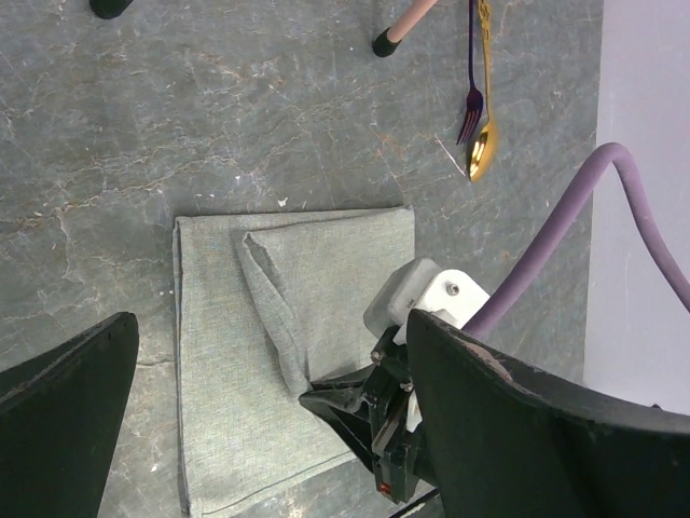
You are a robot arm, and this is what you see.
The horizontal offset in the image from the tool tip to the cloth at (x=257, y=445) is 14 mm to the left.
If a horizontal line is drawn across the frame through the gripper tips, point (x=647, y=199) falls above it.
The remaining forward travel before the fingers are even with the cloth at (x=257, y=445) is 50 mm.
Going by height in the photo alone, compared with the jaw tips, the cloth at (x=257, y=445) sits lower.
